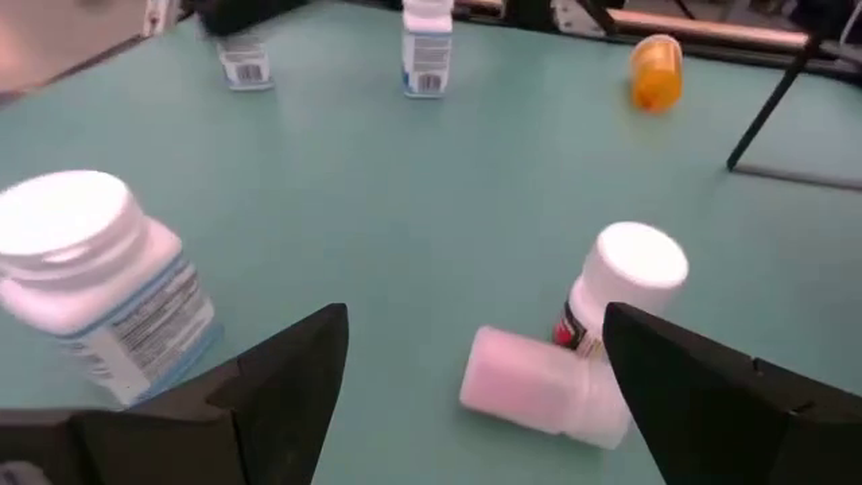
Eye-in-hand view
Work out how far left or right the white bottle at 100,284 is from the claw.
Left by 4.6 in.
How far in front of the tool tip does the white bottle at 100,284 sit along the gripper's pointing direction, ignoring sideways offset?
Roughly 1.1 in.
